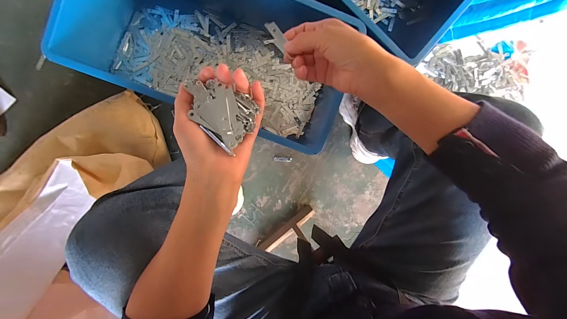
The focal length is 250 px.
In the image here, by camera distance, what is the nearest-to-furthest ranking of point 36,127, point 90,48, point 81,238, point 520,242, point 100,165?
point 520,242, point 81,238, point 100,165, point 90,48, point 36,127

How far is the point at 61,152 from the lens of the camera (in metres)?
0.593

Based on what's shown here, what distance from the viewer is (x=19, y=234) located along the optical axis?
408 mm

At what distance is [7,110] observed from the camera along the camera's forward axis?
0.678 metres

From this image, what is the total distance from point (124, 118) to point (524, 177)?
2.486 feet

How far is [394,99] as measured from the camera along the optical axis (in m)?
0.246

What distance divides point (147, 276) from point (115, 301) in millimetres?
57

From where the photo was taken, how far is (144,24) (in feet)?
2.217

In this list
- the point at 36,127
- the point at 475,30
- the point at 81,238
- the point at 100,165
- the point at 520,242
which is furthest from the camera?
the point at 475,30

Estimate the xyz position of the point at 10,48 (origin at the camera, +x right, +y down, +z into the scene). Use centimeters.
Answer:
(-74.6, -30.4, 68.4)

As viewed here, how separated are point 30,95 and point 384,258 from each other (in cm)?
96.7

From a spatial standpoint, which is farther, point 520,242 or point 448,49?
point 448,49

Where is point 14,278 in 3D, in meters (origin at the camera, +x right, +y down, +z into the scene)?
(-0.447, 0.197, 0.416)

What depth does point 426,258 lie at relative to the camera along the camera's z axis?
363 mm

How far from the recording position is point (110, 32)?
0.633m

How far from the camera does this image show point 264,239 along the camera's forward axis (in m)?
0.769

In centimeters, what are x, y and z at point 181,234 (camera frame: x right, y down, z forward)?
(-9.8, 7.2, 24.0)

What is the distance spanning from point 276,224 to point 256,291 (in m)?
0.407

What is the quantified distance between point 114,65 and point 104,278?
61.2 cm

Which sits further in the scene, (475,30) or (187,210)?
(475,30)

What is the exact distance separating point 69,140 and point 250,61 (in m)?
0.488

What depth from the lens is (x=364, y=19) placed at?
518mm
